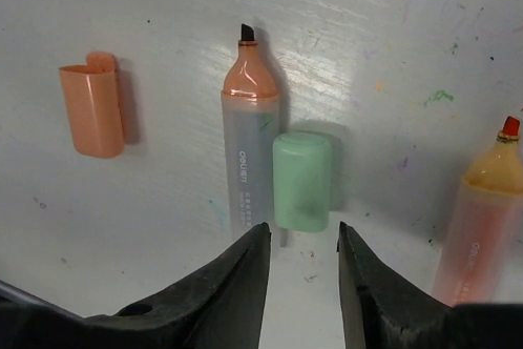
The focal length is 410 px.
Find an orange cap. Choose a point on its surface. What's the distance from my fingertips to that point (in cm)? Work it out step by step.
Where the fingertips would meet: pixel (302, 235), depth ≈ 14.9 cm
Orange cap: pixel (88, 85), depth ≈ 17.3 cm
Forward = object depth − fingertip depth = 17.3 − 14.9 = 2.4 cm
Right of the fingertips ≈ -9.1 cm
Down from the fingertips ≈ -6.0 cm
Straight-line distance = √(forward² + right² + down²) = √(2.4² + (-9.1)² + (-6.0)²) = 11.2 cm
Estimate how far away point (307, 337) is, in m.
0.226
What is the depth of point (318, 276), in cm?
20.5
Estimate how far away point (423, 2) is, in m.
0.141
